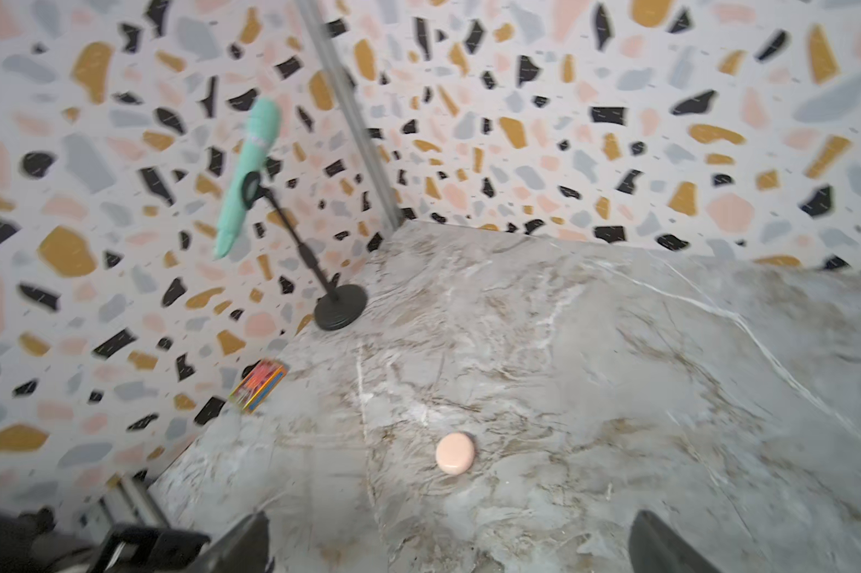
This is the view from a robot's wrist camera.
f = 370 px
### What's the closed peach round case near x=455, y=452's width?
5.2 centimeters

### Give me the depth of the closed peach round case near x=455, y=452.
45.9 centimeters

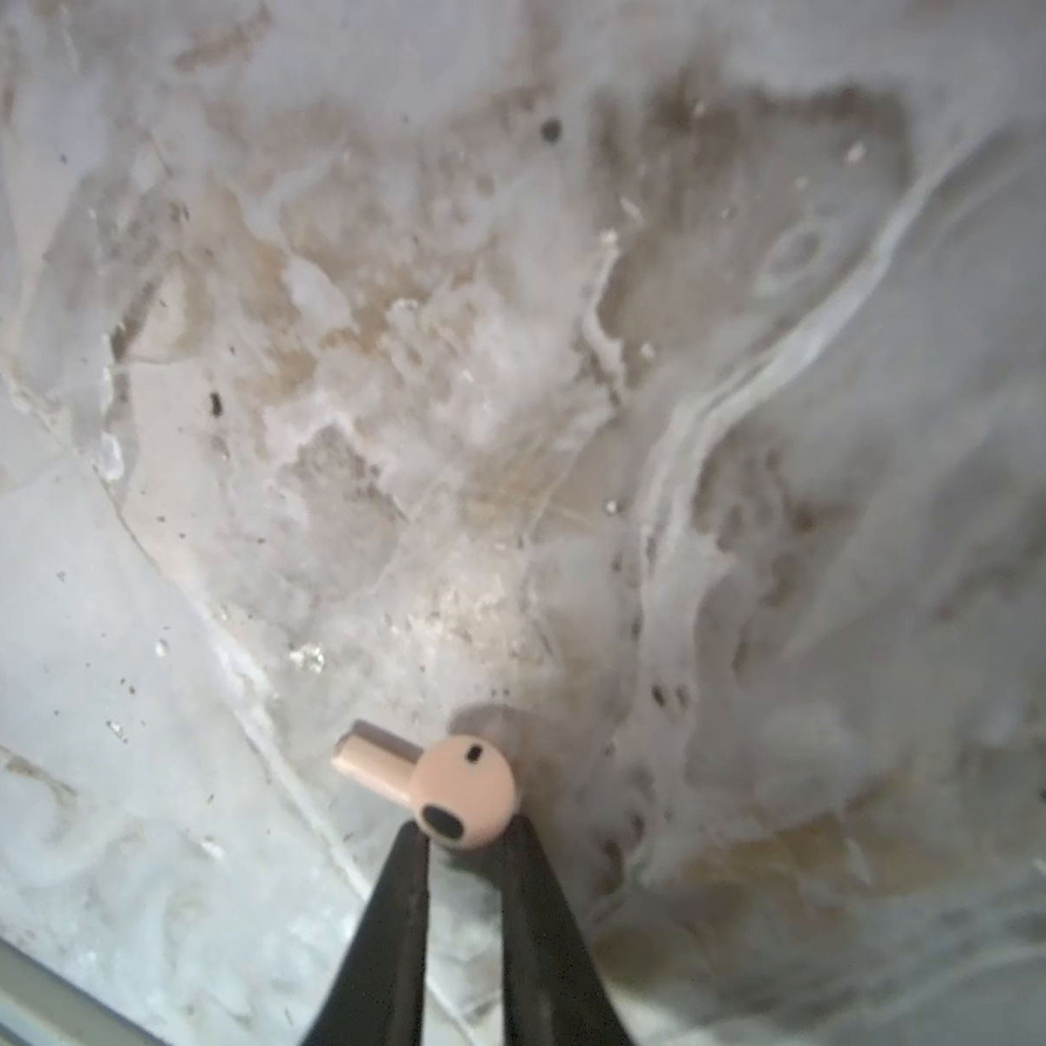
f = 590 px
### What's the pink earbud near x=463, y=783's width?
1.4 centimeters

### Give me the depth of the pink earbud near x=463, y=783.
9.1 centimeters

